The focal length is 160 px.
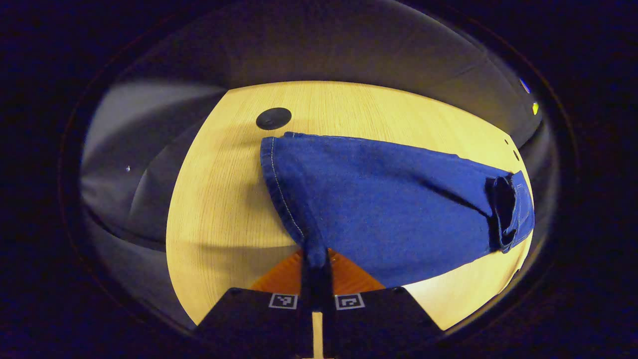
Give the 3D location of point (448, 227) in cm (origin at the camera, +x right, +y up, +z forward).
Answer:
(15.6, -6.1, 13.8)

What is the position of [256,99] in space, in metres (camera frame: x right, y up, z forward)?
(-0.107, 0.161, 0.225)

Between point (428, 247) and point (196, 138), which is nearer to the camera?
point (428, 247)

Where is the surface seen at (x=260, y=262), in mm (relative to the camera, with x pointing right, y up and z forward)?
(-57, -89, 131)

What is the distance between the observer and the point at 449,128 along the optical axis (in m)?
0.22

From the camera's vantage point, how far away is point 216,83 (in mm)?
210

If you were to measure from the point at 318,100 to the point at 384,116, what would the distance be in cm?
10.7

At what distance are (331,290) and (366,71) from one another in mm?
347

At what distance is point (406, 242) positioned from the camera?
0.13 meters

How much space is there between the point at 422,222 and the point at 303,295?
0.481ft

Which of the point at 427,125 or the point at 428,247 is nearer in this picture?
the point at 428,247

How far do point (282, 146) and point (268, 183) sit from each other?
2.10 inches

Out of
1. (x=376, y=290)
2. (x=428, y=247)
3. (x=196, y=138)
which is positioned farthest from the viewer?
(x=196, y=138)

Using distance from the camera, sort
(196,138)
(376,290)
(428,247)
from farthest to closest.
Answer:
(196,138) > (428,247) > (376,290)

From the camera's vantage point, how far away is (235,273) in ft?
0.40

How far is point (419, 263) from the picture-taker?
120 millimetres

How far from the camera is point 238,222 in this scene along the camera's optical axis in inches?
5.76

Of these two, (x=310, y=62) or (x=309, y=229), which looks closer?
(x=309, y=229)

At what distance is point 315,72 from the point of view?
0.752ft

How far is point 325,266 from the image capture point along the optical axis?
0.10 metres

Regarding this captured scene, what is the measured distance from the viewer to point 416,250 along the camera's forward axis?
0.419 ft

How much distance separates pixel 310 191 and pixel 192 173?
0.542ft

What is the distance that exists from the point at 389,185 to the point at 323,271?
122 mm
